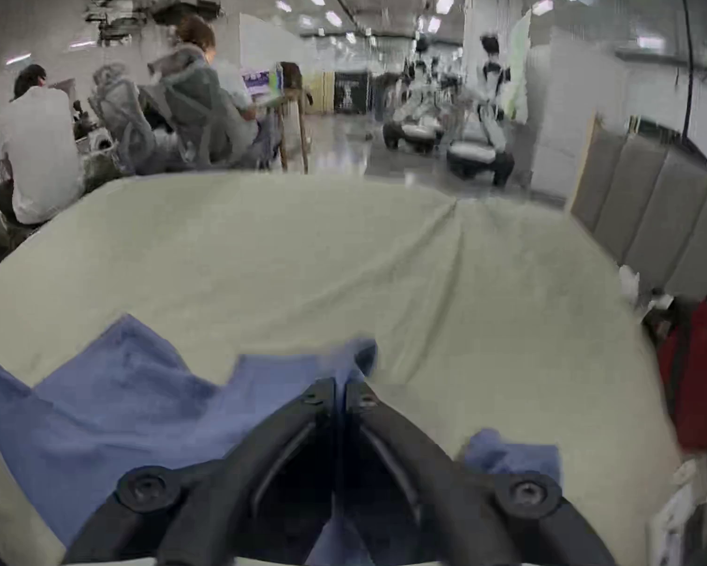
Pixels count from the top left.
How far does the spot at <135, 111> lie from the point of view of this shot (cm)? 95.7 centimeters
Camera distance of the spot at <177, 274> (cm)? 39.5 centimeters
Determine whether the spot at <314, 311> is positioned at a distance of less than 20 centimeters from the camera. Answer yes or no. No
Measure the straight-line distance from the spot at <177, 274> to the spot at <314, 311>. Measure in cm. 25.8 centimeters
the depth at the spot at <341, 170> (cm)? 257.8 centimeters
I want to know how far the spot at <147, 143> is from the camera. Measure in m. 1.143 meters
